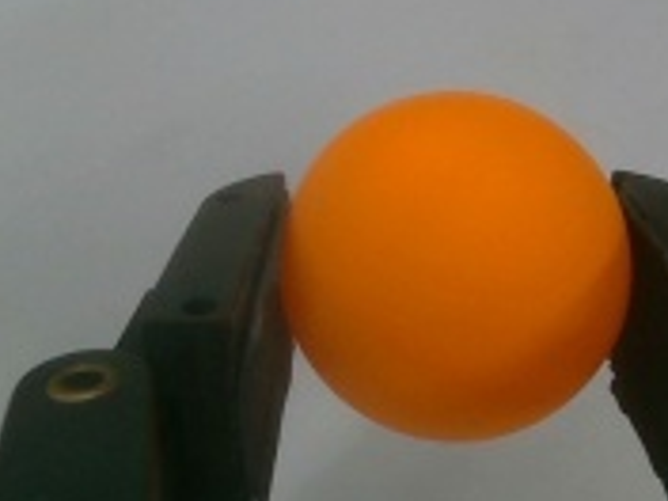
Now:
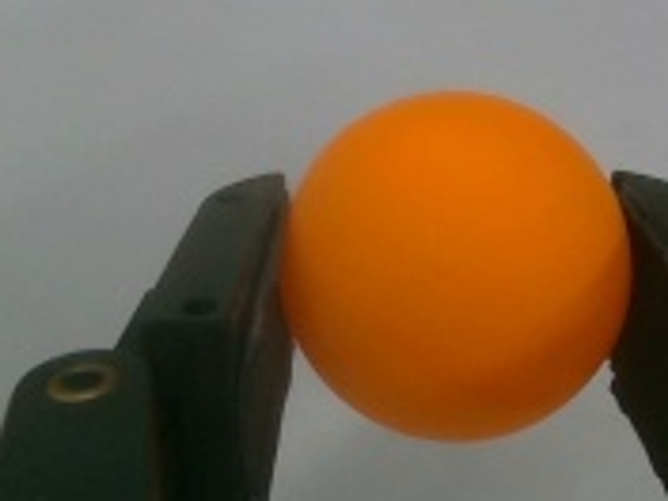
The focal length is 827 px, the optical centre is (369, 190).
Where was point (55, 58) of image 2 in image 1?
out of view
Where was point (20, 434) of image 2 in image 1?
on the gripper
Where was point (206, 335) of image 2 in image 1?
on the gripper
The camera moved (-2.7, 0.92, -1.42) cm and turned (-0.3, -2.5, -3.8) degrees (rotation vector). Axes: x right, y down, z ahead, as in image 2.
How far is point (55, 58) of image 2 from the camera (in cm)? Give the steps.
In image 1: out of view, so can't triangulate
Depth ≈ 20.9 cm
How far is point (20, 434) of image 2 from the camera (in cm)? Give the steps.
In image 1: it moves with the camera, so can't triangulate
Depth ≈ 6.2 cm
